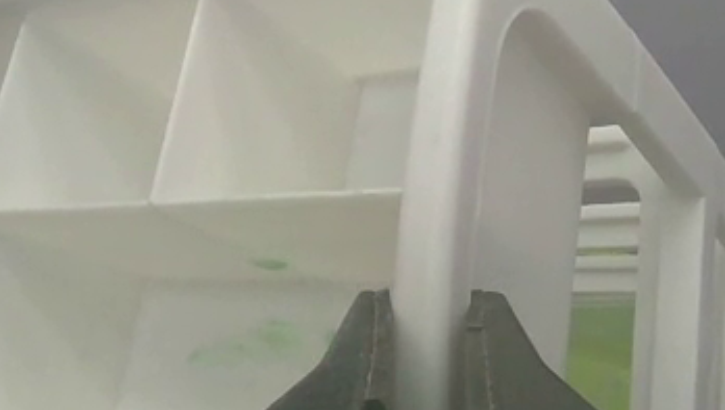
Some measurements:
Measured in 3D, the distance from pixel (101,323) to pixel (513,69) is 16.0 cm.
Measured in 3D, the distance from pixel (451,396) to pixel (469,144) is 4.0 cm.
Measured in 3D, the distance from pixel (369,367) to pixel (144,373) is 17.8 cm.
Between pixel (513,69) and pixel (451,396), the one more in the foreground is pixel (451,396).
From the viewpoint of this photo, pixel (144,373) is 27.1 cm away.
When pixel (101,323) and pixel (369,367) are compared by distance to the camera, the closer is pixel (369,367).
